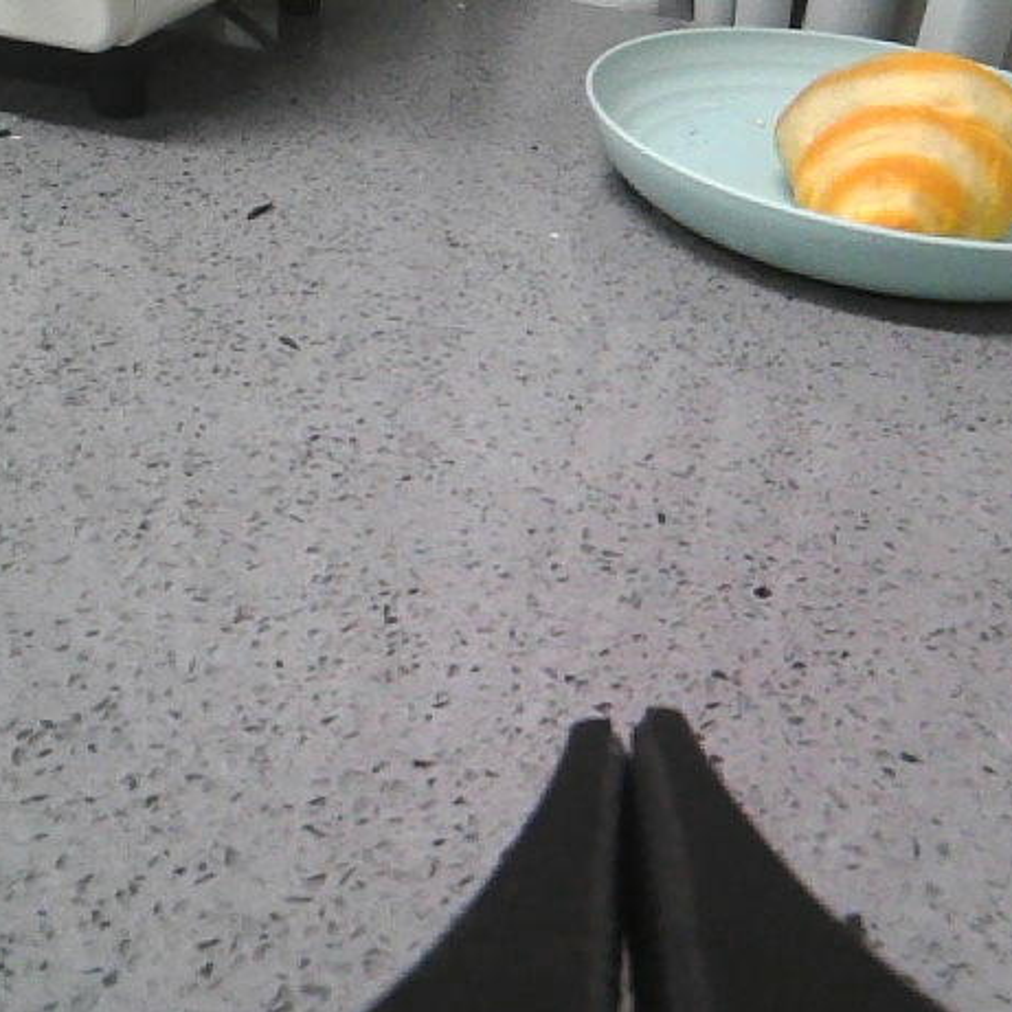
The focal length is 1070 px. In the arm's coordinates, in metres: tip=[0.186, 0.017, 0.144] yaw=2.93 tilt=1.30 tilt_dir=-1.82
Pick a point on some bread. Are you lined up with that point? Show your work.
Bread: at (909, 141)
Spot straight below the gripper: (607, 989)
Gap right in the image ≈ 0.083 m
Gap up in the image ≈ 0.231 m
Image right, in the arm's axes = (cos(yaw), sin(yaw)) = (cos(2.93), sin(2.93)) = (-0.978, 0.210)
Image up, in the arm's axes = (-sin(yaw), cos(yaw)) = (-0.210, -0.978)
Move = gap right × image right + gap up × image up = 0.083 × (-0.978, 0.210) + 0.231 × (-0.210, -0.978) = (-0.130, -0.208) m
Target = tip + move = (0.186, 0.017) + (-0.130, -0.208) = (0.056, -0.191) m
Distance to move = √((-0.130)² + (-0.208)²) = 0.245 m
Lined up (within 0.02 m)? 0.245 ≥ 0.02, so no
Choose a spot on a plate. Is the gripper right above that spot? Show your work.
Plate: at (690, 99)
Spot straight below the gripper: (607, 989)
Gap right in the image ≈ 0.031 m
Gap up in the image ≈ 0.337 m
Image right, in the arm's axes = (cos(yaw), sin(yaw)) = (cos(2.93), sin(2.93)) = (-0.978, 0.210)
Image up, in the arm's axes = (-sin(yaw), cos(yaw)) = (-0.210, -0.978)
Move = gap right × image right + gap up × image up = 0.031 × (-0.978, 0.210) + 0.337 × (-0.210, -0.978) = (-0.101, -0.323) m
Target = tip + move = (0.186, 0.017) + (-0.101, -0.323) = (0.085, -0.306) m
Distance to move = √((-0.101)² + (-0.323)²) = 0.338 m
Lined up (within 0.02 m)? 0.338 ≥ 0.02, so no
